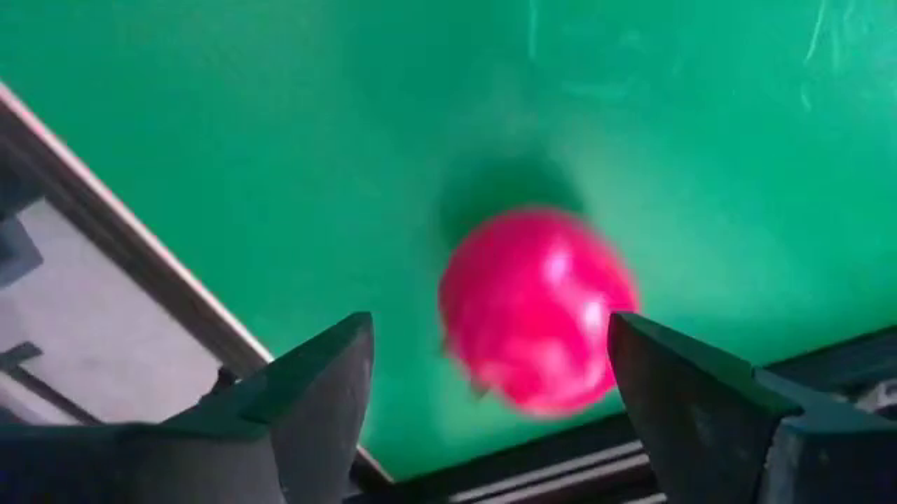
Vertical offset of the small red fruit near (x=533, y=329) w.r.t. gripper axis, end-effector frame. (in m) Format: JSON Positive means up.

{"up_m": -0.02}

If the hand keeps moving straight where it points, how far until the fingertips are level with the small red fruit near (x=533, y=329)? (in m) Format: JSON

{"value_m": 0.03}

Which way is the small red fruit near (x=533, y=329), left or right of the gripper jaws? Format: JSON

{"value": "right"}

